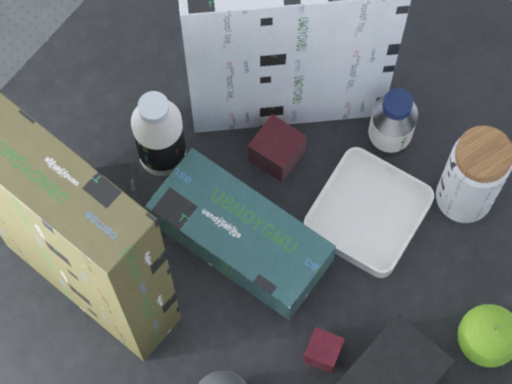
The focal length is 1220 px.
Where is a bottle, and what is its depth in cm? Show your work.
Position in the image: (158, 134)
Edge pixels: (135, 137), (182, 129)
Apparent size = √((182 − 135)² + (137 − 129)²) = 48 px
Actual size ≈ 4.8 cm
Distance = focal length × actual size ÷ apparent size = 1220 × 4.8 ÷ 48 = 122.0 cm
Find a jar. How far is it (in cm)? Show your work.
Position in the image: (474, 174)
Edge pixels: (448, 161), (501, 187)
Apparent size = √((501 − 448)² + (187 − 161)²) = 59 px
Actual size ≈ 5.8 cm
Distance = focal length × actual size ÷ apparent size = 1220 × 5.8 ÷ 59 = 119.9 cm
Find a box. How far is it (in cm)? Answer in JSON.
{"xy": [84, 234], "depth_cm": 94.6}
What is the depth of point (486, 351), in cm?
119.0
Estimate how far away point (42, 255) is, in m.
1.127
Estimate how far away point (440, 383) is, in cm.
123.0
